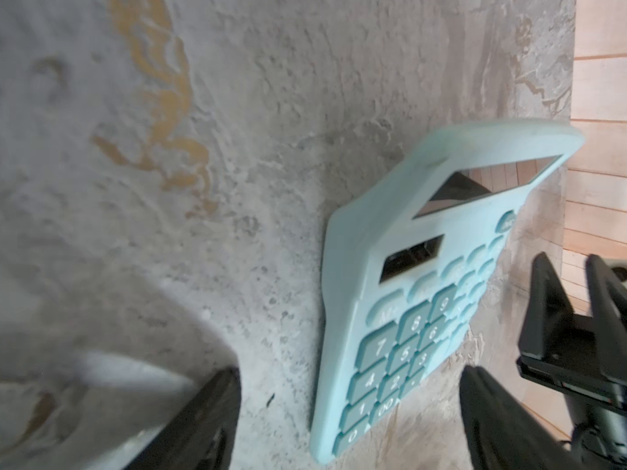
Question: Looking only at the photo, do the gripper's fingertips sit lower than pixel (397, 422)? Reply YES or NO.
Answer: NO

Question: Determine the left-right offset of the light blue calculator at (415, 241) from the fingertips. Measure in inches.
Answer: right by 0.8 inches

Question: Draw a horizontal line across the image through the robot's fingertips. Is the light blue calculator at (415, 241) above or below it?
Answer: above

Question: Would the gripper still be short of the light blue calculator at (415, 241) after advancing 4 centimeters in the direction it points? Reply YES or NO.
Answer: NO

